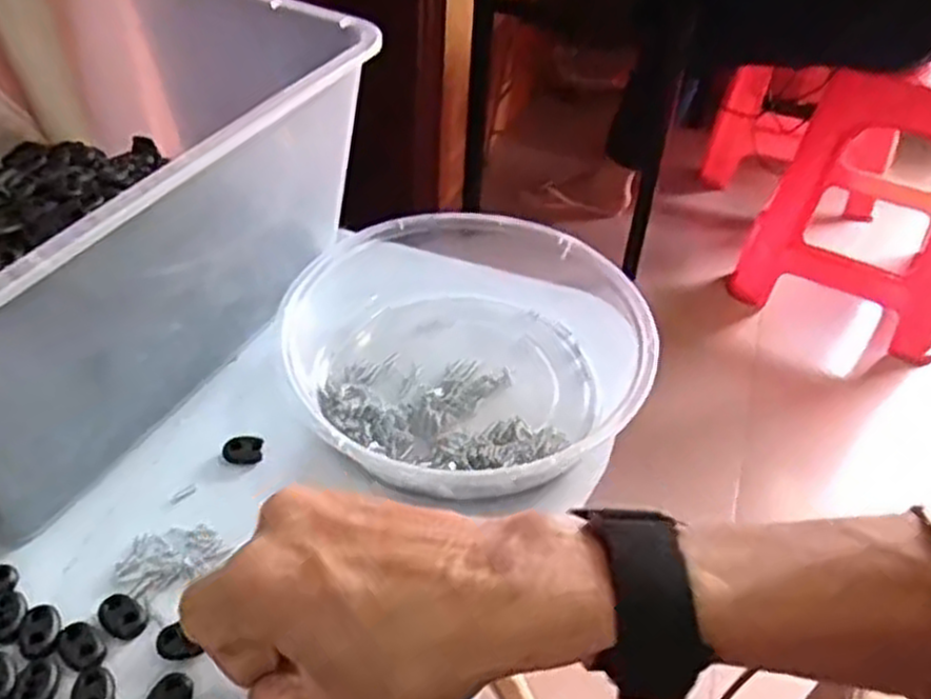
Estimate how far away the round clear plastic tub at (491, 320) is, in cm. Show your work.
Edges: (280, 349), (659, 349)
True size ≈ 19.5 cm
Size in the image = 659 − 280 = 379 px
Focal length ≈ 840 px
Depth = focal length × true size ÷ size in the image = 840 × 19.5 ÷ 379 = 43.2 cm
